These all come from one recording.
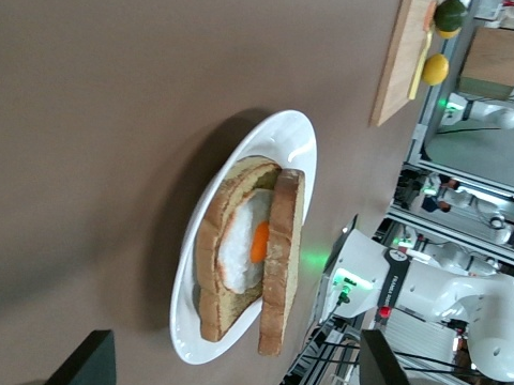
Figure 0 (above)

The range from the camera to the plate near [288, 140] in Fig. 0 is 36.1 cm.
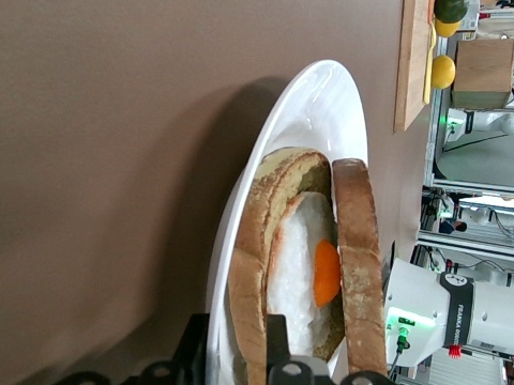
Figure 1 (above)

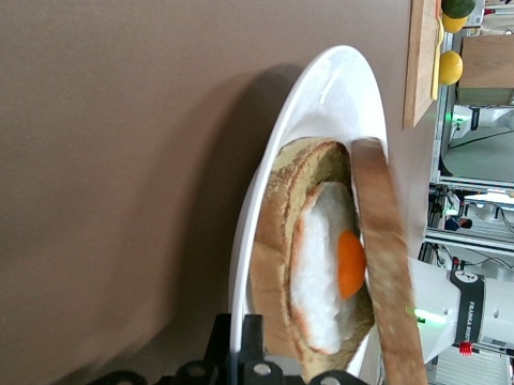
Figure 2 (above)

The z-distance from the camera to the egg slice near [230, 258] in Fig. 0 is 31.6 cm.
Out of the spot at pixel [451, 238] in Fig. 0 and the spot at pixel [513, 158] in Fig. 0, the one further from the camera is the spot at pixel [513, 158] in Fig. 0.
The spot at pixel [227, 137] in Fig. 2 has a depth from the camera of 17.0 cm.
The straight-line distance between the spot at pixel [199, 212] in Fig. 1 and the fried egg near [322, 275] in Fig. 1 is 7.5 cm.
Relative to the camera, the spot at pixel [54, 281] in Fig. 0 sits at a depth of 21.3 cm.
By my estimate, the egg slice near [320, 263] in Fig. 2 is 19.2 cm from the camera.
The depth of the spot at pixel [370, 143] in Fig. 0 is 82.3 cm.
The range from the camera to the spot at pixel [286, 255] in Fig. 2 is 17.8 cm.
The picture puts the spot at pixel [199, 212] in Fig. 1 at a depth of 17.4 cm.
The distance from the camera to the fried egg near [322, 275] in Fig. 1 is 20.9 cm.
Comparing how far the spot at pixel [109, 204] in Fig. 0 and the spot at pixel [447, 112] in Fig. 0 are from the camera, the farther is the spot at pixel [447, 112] in Fig. 0.
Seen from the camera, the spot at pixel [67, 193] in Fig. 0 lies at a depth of 20.0 cm.
